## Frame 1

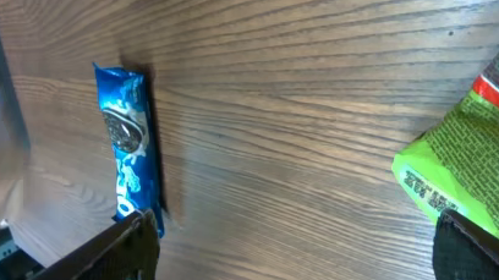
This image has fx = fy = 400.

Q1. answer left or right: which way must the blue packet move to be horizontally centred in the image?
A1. right

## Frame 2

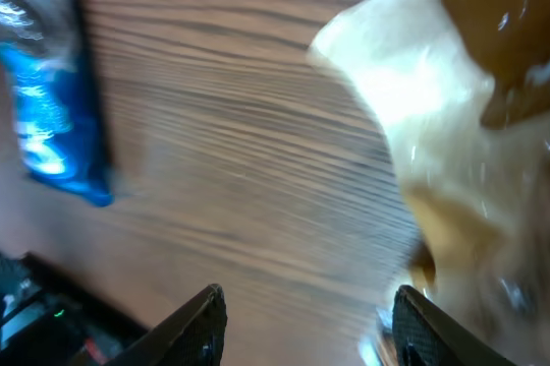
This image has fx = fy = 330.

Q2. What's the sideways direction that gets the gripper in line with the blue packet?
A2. left

